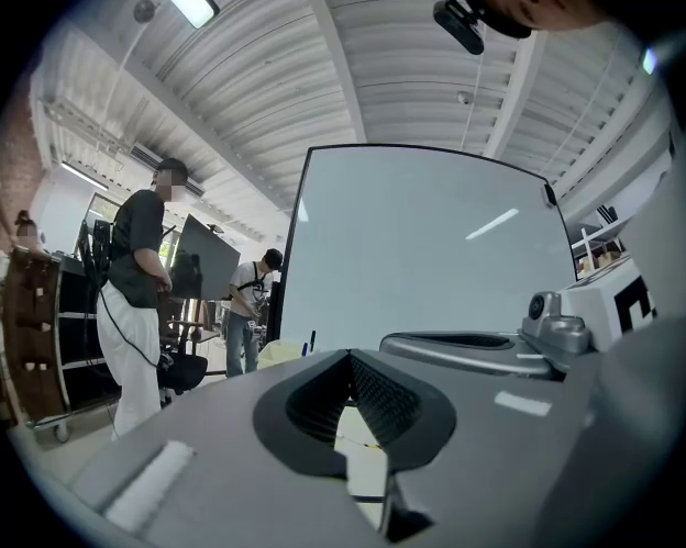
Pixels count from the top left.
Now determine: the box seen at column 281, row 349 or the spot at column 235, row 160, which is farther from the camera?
the spot at column 235, row 160
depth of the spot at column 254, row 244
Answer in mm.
4317 mm
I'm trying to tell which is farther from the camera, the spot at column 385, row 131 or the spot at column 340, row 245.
the spot at column 385, row 131
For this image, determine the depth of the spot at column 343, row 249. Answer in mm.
468 mm
